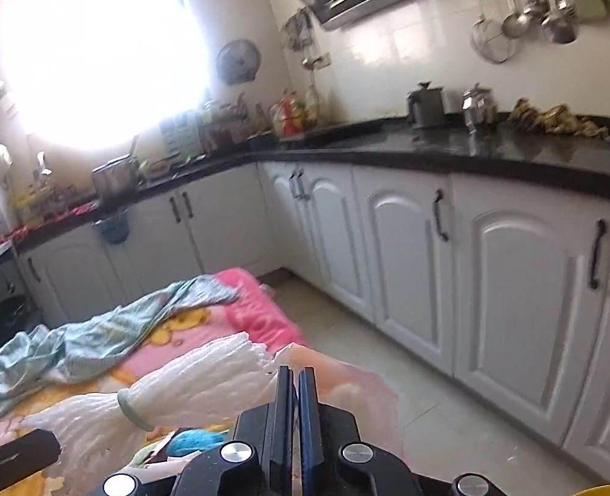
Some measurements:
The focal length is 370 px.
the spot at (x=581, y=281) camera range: 52.9 cm
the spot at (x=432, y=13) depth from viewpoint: 117.9 cm
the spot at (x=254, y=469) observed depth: 7.2 cm
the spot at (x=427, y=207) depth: 86.9 cm
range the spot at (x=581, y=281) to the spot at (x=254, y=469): 68.3 cm
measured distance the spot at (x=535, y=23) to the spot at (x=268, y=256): 163.2 cm
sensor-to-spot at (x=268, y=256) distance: 195.6 cm
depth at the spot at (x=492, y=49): 100.8 cm
